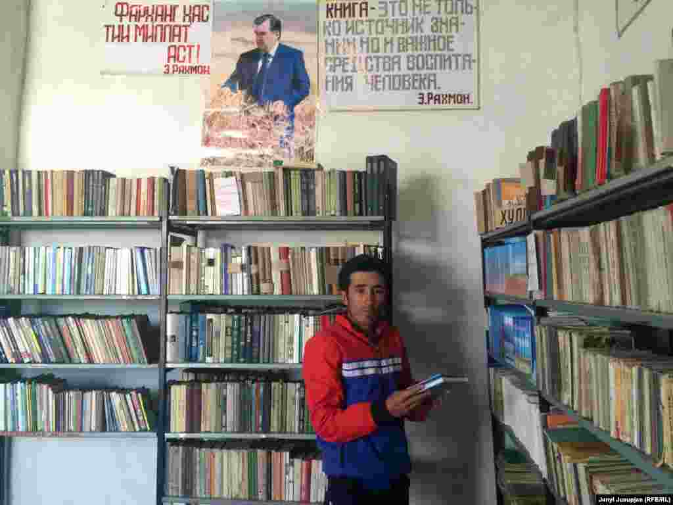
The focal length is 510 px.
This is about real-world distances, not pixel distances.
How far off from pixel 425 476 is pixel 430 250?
1.39 meters

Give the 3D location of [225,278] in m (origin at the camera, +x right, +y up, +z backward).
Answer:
(-0.62, -0.14, -2.83)

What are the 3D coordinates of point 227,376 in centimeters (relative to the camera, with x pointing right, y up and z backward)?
(-62, -71, -291)

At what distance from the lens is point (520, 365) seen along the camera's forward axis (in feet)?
7.50

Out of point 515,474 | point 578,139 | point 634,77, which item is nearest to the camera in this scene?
point 634,77

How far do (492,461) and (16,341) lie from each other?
9.56 feet

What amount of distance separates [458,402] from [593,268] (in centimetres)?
184

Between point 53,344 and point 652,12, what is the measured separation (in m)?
3.65

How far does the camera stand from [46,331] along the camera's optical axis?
114 inches

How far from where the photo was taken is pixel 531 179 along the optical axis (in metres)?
2.13

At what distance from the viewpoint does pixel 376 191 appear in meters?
2.79

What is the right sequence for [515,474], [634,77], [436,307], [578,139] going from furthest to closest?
[436,307], [515,474], [578,139], [634,77]

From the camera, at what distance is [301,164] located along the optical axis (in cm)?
295

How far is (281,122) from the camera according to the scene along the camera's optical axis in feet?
10.8

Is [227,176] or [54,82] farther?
[54,82]

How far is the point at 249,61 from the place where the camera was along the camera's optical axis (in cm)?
334

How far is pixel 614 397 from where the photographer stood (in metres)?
1.44

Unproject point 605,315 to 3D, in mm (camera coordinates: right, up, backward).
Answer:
(759, -177, -1435)

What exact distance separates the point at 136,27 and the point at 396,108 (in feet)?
6.05

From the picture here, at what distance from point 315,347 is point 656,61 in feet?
4.63

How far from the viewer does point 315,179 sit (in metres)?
2.85

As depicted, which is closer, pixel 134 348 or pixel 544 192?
pixel 544 192

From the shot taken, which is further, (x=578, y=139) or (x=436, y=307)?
(x=436, y=307)
